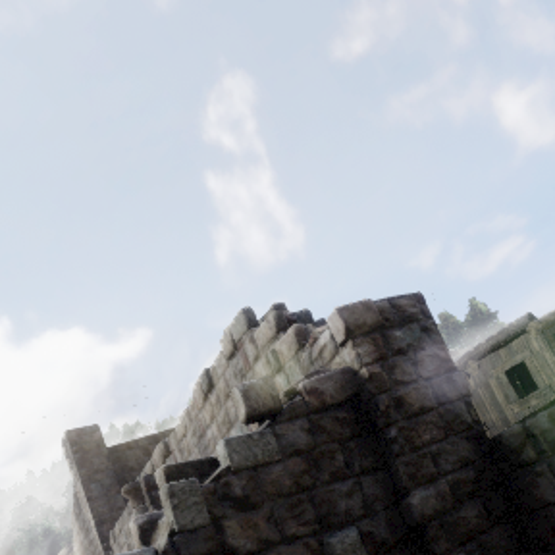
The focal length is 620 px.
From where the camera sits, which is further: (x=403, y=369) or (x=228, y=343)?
(x=228, y=343)

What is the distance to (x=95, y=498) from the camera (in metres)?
23.7

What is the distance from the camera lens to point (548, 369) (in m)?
15.7

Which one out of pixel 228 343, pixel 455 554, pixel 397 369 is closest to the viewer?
pixel 455 554

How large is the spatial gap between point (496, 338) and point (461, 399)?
35.8ft

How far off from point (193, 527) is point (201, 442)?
6720mm

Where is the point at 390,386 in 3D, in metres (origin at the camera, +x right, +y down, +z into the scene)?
(1.26, 1.24, 6.65)

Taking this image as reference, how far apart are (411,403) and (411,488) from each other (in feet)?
3.17

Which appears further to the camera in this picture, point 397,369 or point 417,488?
point 397,369

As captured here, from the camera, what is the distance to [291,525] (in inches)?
225

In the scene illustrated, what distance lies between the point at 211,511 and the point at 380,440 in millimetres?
2016

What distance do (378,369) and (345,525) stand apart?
1.75 meters

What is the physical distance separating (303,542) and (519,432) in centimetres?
266

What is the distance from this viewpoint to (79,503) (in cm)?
2596

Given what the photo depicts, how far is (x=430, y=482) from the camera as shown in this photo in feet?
20.1

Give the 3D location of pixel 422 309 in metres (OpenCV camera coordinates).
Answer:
(1.81, 0.43, 7.48)

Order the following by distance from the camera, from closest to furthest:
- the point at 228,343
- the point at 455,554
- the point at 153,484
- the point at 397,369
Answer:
the point at 455,554, the point at 397,369, the point at 228,343, the point at 153,484

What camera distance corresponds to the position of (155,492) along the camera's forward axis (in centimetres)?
1457

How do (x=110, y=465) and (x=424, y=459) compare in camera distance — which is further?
(x=110, y=465)

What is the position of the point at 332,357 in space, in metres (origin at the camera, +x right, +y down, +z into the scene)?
(0.67, 0.99, 7.22)

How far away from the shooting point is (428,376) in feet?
22.7

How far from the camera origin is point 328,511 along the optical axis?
591 cm

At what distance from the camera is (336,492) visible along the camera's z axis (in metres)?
6.06
